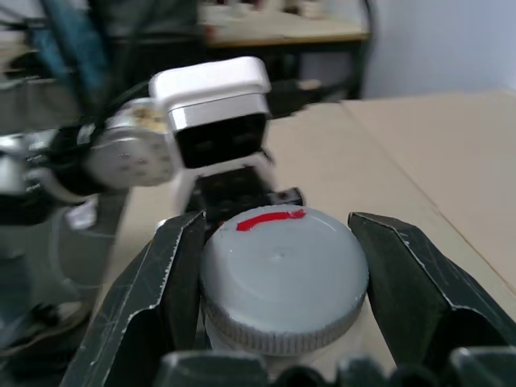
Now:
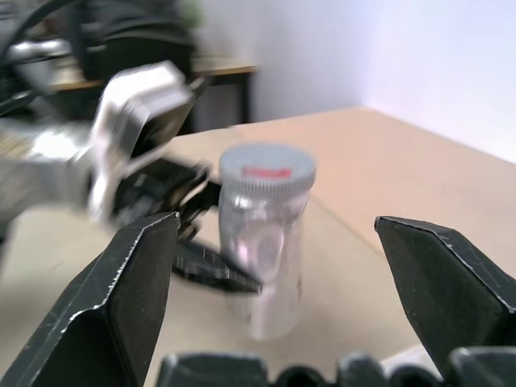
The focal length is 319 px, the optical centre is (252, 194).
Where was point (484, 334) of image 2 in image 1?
on the gripper
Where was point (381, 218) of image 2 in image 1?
on the gripper
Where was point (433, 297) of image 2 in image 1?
on the gripper
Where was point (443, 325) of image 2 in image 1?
on the gripper
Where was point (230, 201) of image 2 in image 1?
moved
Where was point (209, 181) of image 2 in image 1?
moved
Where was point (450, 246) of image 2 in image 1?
on the gripper
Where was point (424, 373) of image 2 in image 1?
on the gripper
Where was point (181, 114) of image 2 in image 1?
moved
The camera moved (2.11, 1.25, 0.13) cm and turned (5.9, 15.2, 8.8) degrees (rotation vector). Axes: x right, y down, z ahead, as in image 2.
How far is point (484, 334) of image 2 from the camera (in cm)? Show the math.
Match in image 1: it moves with the camera, so can't triangulate
Depth by eye ≈ 6.0 cm
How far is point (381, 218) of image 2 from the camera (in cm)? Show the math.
Match in image 1: it moves with the camera, so can't triangulate
Depth by eye ≈ 10.1 cm
